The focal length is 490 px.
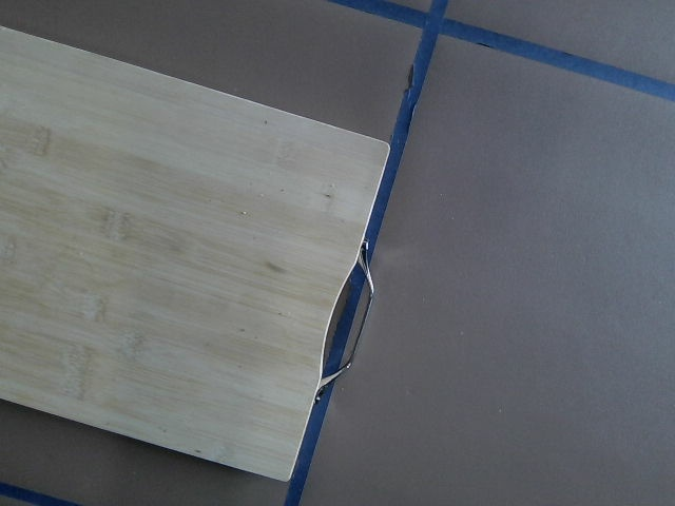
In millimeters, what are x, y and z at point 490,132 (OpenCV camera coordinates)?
(102, -80, 328)

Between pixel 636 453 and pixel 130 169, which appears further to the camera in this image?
pixel 636 453

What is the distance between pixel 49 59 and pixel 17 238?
12.1 centimetres

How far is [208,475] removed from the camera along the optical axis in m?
0.349

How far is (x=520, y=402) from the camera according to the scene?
0.345 meters

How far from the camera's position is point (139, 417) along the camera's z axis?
0.337 meters

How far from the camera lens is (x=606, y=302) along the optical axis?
1.109 ft

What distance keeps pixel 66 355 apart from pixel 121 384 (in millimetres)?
42

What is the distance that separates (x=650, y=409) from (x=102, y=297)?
0.389 metres

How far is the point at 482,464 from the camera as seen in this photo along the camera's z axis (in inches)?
13.74

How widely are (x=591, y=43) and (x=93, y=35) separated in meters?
0.331

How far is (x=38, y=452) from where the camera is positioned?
349 millimetres

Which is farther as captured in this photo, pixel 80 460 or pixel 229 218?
pixel 80 460

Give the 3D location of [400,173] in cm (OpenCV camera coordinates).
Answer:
(4.2, -5.3, 33.1)

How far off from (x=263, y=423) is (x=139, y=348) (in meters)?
0.099

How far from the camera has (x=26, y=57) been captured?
1.049 ft

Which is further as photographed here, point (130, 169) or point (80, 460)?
point (80, 460)

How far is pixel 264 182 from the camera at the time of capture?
324 millimetres

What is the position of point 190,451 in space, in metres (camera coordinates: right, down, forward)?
(-0.103, 0.139, 0.339)

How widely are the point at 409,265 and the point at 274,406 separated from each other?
0.441ft

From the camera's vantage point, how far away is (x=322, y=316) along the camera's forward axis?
33.0 cm
